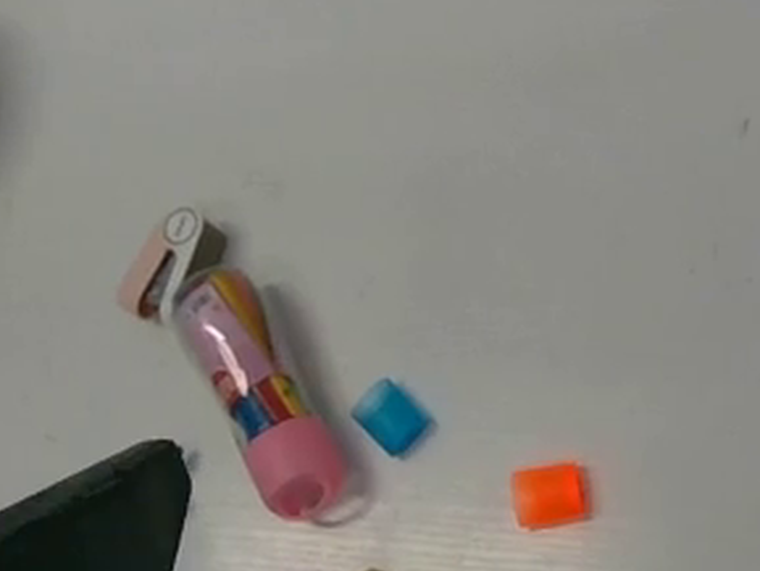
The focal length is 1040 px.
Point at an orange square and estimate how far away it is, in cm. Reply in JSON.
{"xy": [548, 496], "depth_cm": 47.4}
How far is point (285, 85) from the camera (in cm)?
59.0
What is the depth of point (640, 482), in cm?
47.5
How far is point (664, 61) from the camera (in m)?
0.532
